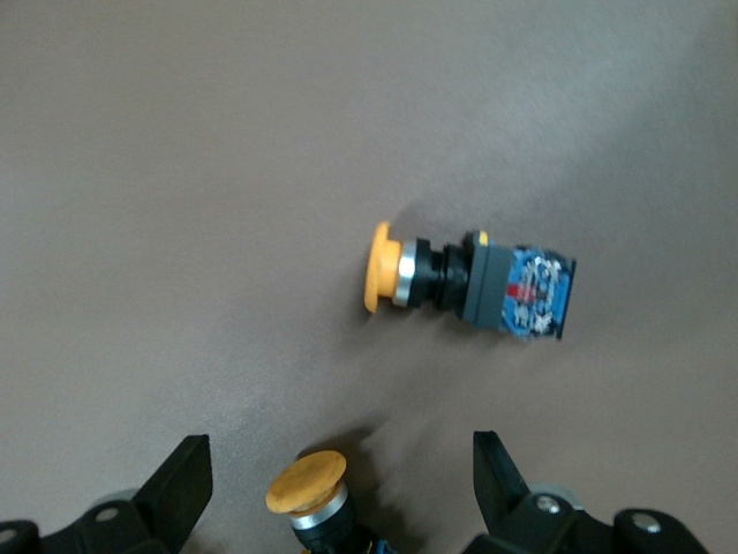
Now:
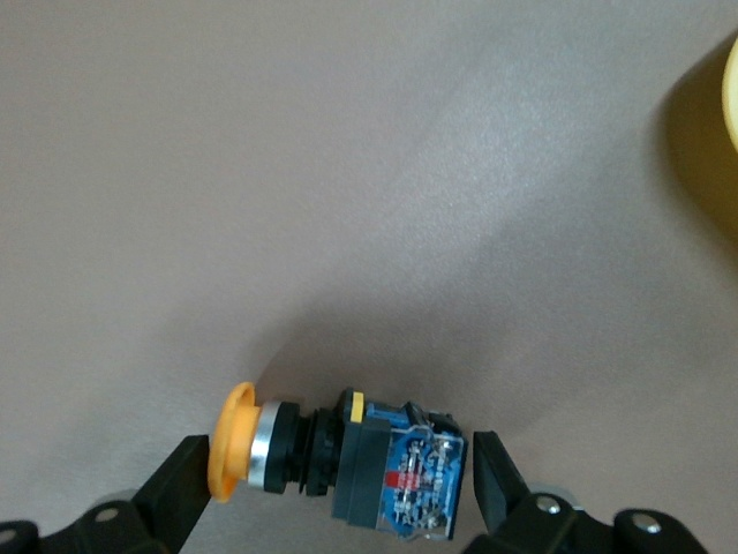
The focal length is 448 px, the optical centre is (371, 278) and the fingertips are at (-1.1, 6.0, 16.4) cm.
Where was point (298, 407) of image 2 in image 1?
[429, 244]
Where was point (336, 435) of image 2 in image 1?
[465, 261]
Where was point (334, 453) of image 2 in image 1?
[465, 274]
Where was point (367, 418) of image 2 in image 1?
[491, 246]
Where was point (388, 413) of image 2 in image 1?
[507, 246]
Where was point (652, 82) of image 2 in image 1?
out of view
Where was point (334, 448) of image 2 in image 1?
[465, 270]
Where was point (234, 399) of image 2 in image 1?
[383, 232]
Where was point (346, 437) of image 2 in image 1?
[476, 259]
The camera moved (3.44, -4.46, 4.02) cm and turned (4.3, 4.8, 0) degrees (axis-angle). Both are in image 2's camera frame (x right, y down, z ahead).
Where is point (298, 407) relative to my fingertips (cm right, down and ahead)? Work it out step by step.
In image 1: (429, 244)
Lens distortion: small
Without the rotation = (429, 244) rotated by (-4.3, -4.8, 0) degrees = (391, 278)
Parallax in y = 278 − 407 = -129 px
Pixels from centre = 278 − 278 = 0 px
Depth = (focal length × move down − pixels from centre × move ahead) ÷ parallax = (448 × (-4.46) − 0 × 4.02) ÷ (-129) = (-1998.08 − 0) ÷ (-129) = -1998.08 ÷ (-129) = 15.5 cm
Right of the camera = (x − centre x) × depth ÷ focal length = (298 − 371) × 15.5 ÷ 448 = -2.5 cm
Down from the camera = (y − centre y) × depth ÷ focal length = (407 − 278) × 15.5 ÷ 448 = 4.5 cm
Offset = (right, down, depth) − fingertips = (-2.5, 4.5, 15.5) − (-1.1, 6.0, 16.4) = (-1.4, -1.5, -0.9) cm
Between the fingers? maybe
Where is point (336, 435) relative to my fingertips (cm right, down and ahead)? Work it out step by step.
In image 1: (465, 261)
Lens distortion: small
Without the rotation = (465, 261) rotated by (-4.3, -4.8, 0) degrees = (426, 295)
Parallax in y = 295 − 435 = -140 px
Pixels from centre = 295 − 278 = 17 px
Depth = (focal length × move down − pixels from centre × move ahead) ÷ parallax = (448 × (-4.46) − 17 × 4.02) ÷ (-140) = (-1998.08 − 68.34) ÷ (-140) = -2066.42 ÷ (-140) = 14.8 cm
Right of the camera = (x − centre x) × depth ÷ focal length = (336 − 371) × 14.8 ÷ 448 = -1.2 cm
Down from the camera = (y − centre y) × depth ÷ focal length = (435 − 278) × 14.8 ÷ 448 = 5.2 cm
Offset = (right, down, depth) − fingertips = (-1.2, 5.2, 14.8) − (-1.1, 6.0, 16.4) = (-0.1, -0.8, -1.6) cm
Between the fingers? yes
